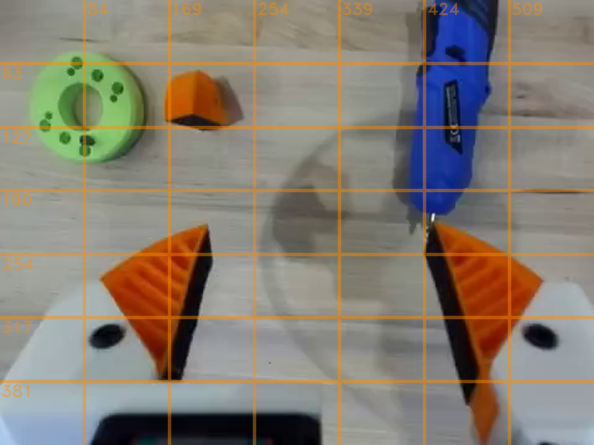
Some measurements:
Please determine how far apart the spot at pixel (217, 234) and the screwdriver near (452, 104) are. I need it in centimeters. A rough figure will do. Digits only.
21
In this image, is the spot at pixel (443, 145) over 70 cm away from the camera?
no
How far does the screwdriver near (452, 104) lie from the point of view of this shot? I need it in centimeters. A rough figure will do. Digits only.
31
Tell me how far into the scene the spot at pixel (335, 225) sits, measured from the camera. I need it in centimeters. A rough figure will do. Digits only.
38
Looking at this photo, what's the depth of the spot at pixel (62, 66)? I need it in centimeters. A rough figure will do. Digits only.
36
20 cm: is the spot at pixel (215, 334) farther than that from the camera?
yes
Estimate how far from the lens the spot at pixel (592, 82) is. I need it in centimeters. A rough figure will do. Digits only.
34
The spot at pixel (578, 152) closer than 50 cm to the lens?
yes
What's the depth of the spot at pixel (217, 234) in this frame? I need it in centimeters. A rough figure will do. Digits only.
39
